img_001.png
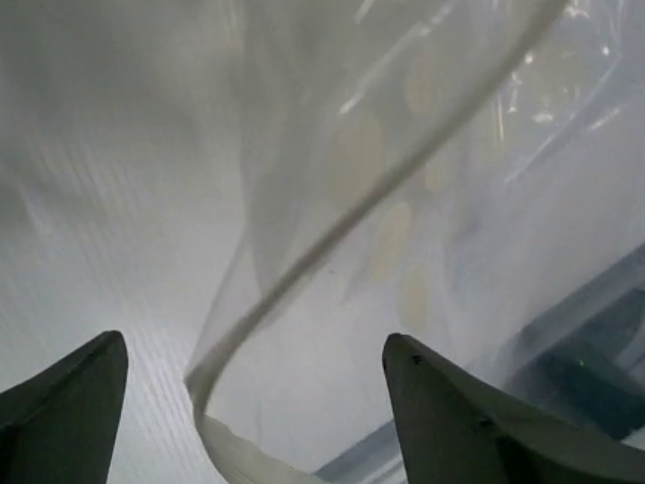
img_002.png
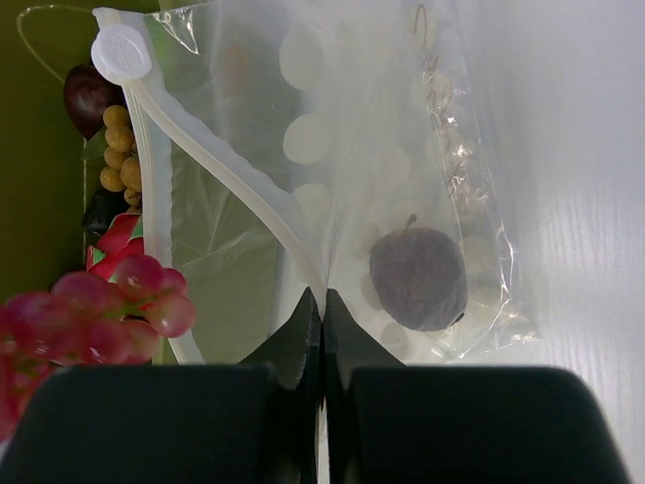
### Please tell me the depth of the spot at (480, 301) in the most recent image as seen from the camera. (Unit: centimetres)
30.6

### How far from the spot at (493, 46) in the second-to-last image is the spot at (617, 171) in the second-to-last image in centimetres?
17.7

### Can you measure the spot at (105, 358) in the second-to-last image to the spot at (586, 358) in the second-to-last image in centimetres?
43.5

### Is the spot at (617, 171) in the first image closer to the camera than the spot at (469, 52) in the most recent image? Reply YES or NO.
NO

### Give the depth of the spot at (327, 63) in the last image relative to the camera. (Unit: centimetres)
29.8

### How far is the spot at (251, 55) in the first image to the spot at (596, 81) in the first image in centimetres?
21.2

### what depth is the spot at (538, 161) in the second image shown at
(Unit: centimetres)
28.2

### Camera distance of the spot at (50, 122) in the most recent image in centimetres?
40.8

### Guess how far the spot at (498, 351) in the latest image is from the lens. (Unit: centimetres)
30.8

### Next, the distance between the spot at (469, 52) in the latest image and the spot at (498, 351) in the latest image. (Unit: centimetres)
23.0

